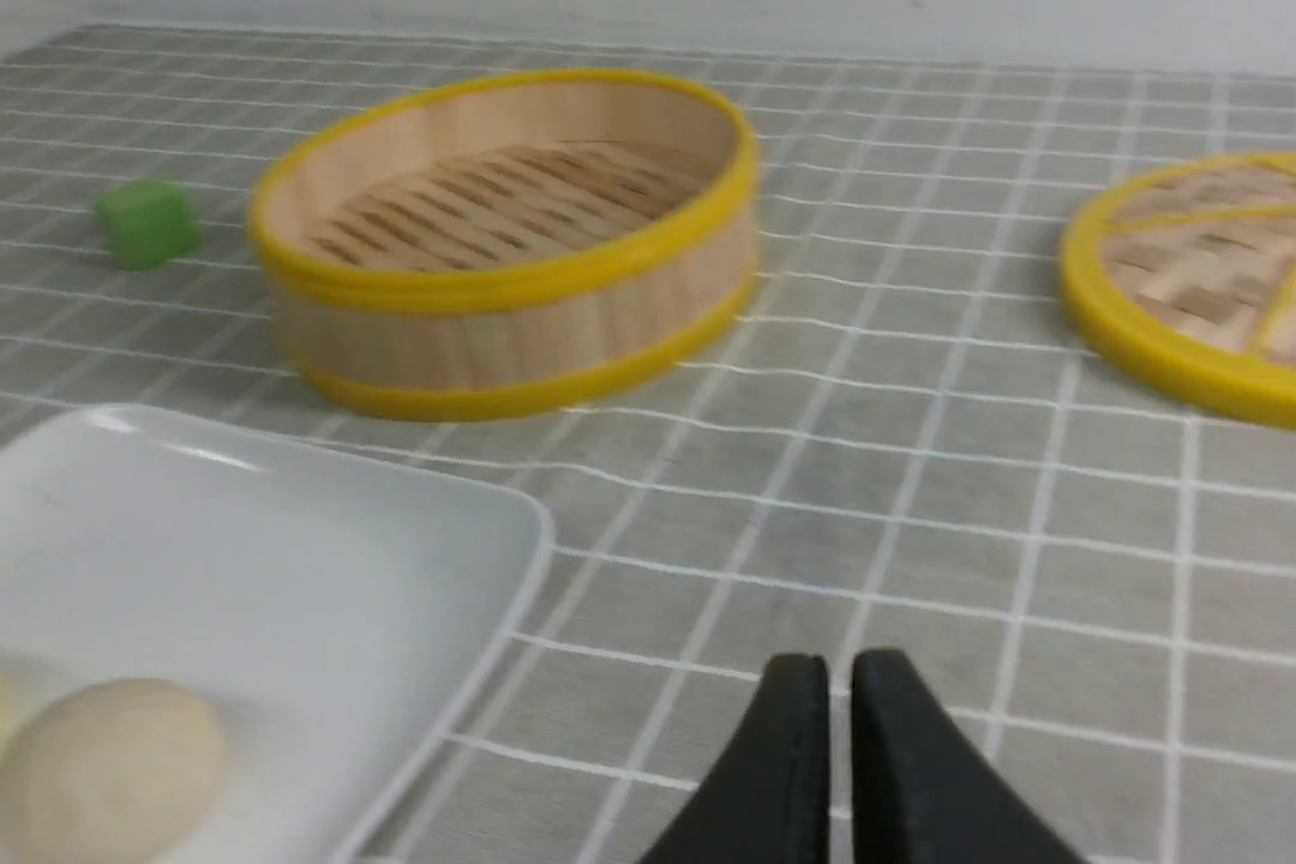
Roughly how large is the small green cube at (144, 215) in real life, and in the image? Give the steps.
Actual size ~ 4.4 cm
Opposite edges: (131, 181), (163, 261)
Size in pixels = sqrt((163 - 131)**2 + (261 - 181)**2) = 86 px
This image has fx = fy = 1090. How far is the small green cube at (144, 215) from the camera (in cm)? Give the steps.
Depth = focal length * actual size / size in pixels = 1090 * 4.4 / 86 = 55.8 cm
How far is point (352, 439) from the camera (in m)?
0.444
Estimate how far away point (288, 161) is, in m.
0.507
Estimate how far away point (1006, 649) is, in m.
0.335
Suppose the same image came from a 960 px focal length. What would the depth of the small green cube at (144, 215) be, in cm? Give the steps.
Depth = focal length * actual size / size in pixels = 960 * 4.4 / 86 = 49.1 cm
